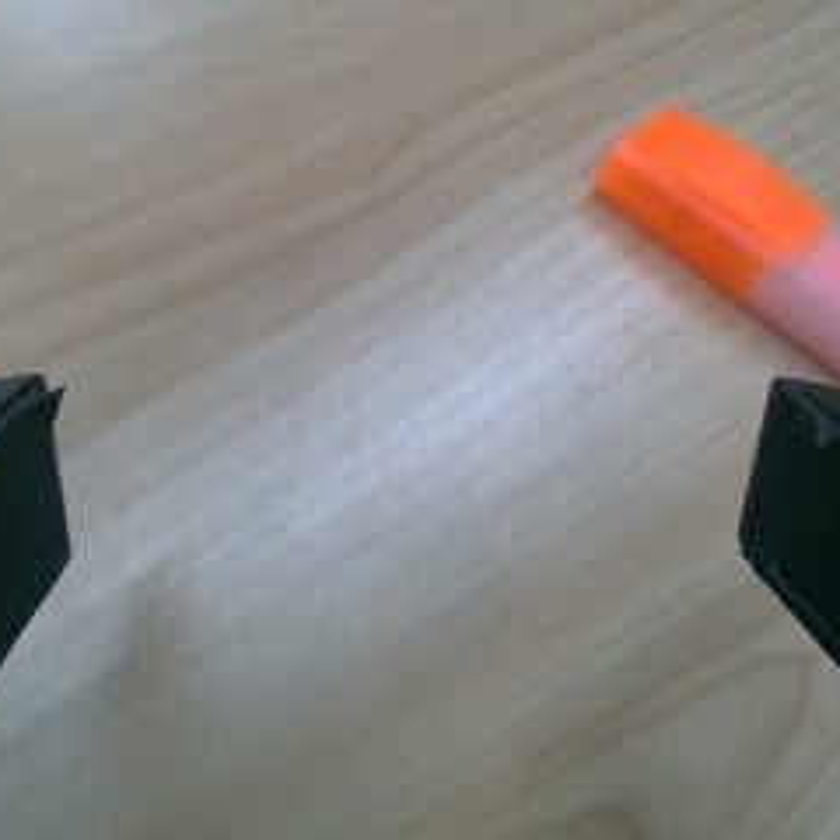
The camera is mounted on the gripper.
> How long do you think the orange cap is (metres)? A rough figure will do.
0.04m
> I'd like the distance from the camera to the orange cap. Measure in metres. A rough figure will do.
0.15m
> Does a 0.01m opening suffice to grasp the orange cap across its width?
no
